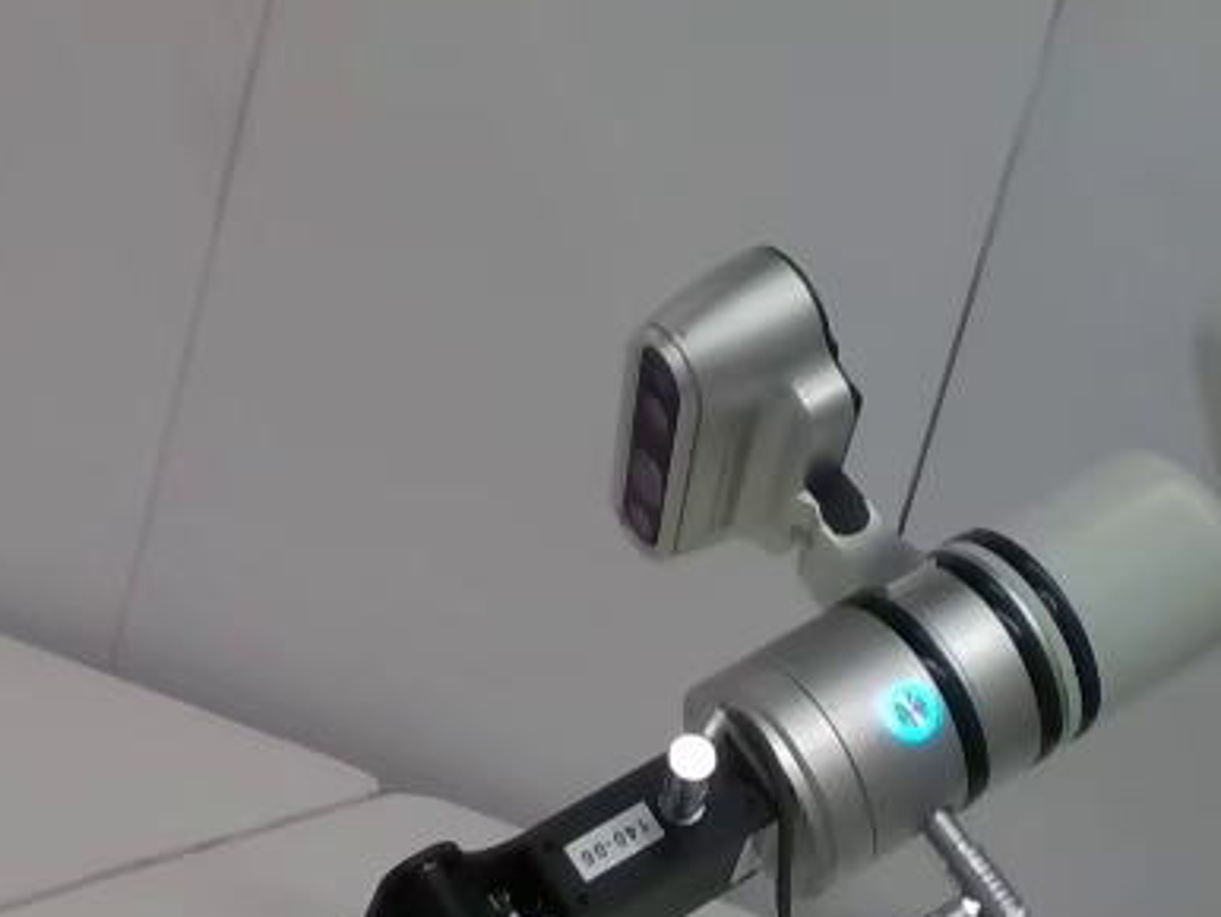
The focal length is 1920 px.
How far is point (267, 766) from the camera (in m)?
0.87
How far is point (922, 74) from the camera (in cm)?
81.8
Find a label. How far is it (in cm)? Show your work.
Position in the image: (615, 839)
Endpoints: (574, 866), (655, 817)
Span in the image = sqrt((655 - 574)**2 + (866 - 817)**2) = 95 px
True span ~ 2.3 cm
Distance from the camera = focal length * true span / span in the image = 1920 * 2.3 / 95 = 46.5 cm
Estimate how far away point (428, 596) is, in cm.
90.7
